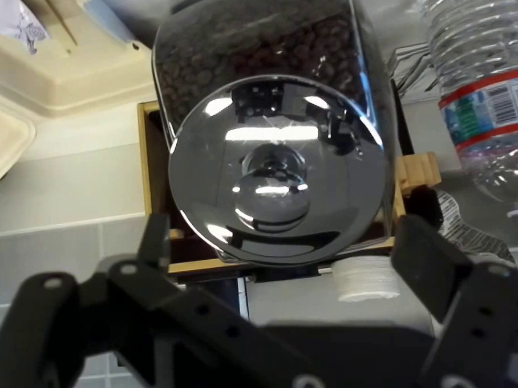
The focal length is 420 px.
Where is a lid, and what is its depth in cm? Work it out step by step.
Pixel: (279, 167)
Edge pixels: (169, 170), (388, 170)
Apparent span = 388 − 169 = 219 px
True span ≈ 13.1 cm
Distance from the camera = focal length × true span ÷ apparent span = 420 × 13.1 ÷ 219 = 25.1 cm
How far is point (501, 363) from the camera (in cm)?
7.4
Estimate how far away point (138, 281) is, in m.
0.11
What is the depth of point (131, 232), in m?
0.58
